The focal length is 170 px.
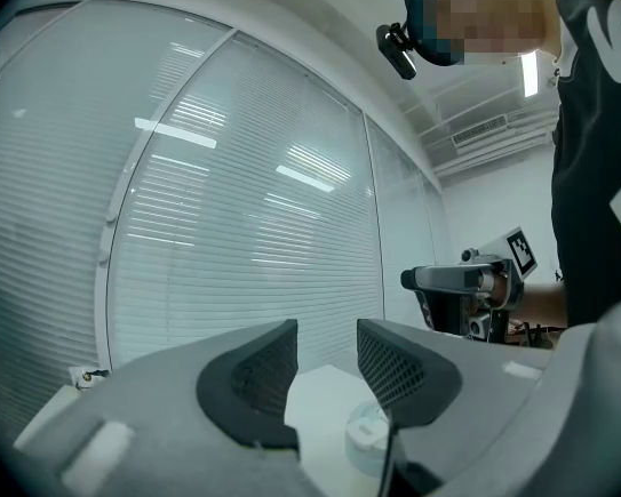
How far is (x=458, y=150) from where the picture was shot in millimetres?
1835

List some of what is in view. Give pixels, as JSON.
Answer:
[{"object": "bottle", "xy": [365, 453]}]

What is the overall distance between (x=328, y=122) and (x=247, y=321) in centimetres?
107.3

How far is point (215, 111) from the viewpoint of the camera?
0.491 metres

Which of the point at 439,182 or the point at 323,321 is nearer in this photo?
the point at 323,321

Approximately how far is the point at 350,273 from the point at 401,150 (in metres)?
1.549

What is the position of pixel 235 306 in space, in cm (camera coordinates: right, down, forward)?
(-22.5, 17.4, 48.7)

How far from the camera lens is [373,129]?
1195 millimetres

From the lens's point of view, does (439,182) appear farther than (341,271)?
Yes

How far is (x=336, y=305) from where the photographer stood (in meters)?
0.703

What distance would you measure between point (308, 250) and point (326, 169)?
1.381 ft

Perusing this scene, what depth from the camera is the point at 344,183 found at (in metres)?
0.849

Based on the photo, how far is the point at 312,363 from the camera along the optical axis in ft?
1.954

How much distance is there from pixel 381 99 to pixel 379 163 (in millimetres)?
1191

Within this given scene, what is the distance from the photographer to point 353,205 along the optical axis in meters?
0.866

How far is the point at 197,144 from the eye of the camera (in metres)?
0.454

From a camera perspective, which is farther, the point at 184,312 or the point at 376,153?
the point at 376,153

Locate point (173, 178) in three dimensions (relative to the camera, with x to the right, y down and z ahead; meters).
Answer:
(-0.400, -0.195, 0.409)
